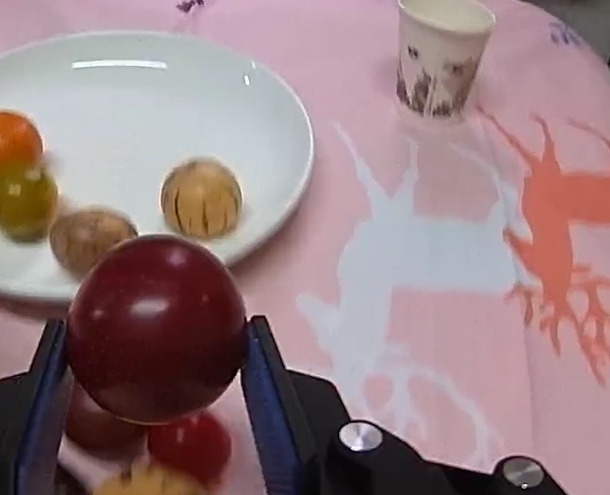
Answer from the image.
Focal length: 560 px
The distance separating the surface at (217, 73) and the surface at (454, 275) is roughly 211 millimetres.
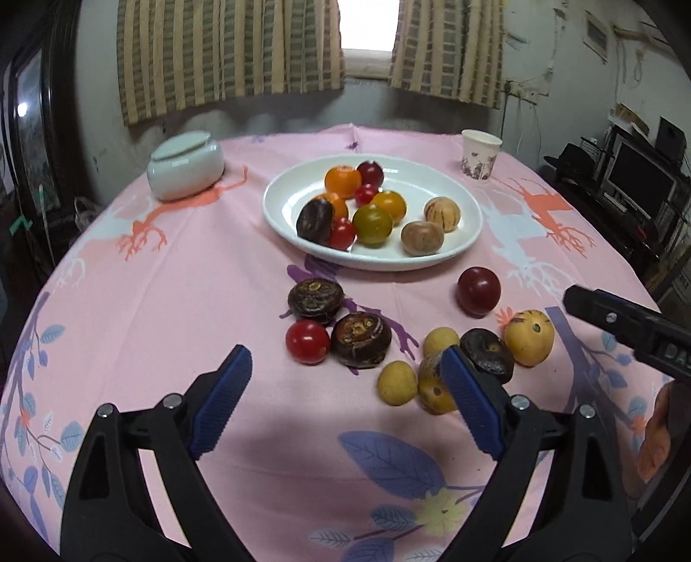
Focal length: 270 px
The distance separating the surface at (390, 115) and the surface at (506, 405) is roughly 1089 millimetres.
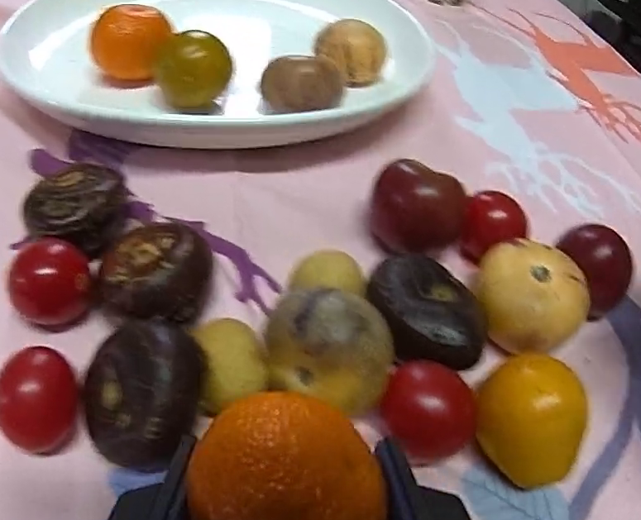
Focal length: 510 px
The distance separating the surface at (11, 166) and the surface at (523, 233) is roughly 227 millimetres.
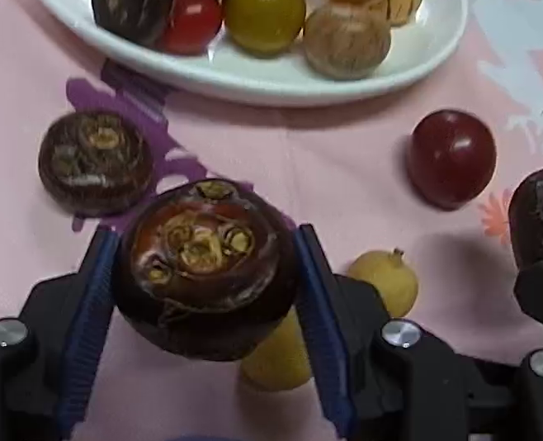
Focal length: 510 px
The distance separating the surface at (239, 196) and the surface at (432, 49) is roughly 166 millimetres.
